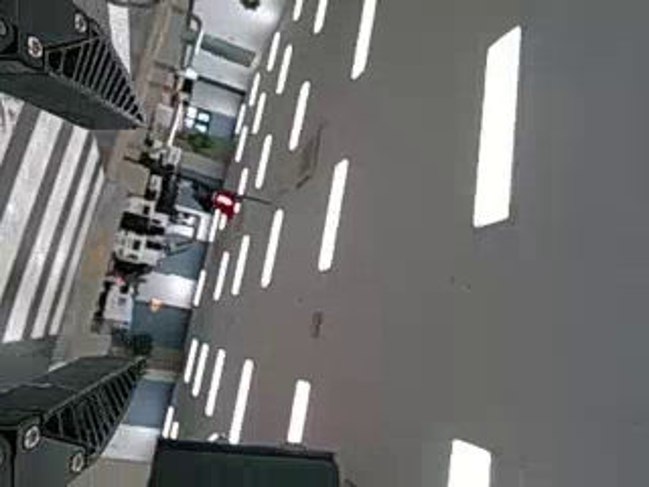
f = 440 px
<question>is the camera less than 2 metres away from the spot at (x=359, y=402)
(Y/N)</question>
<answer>N</answer>
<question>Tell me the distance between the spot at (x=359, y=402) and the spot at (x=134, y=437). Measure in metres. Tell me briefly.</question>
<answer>It comes to 11.11 metres.</answer>
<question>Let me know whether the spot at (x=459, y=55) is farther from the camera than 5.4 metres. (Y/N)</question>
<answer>N</answer>
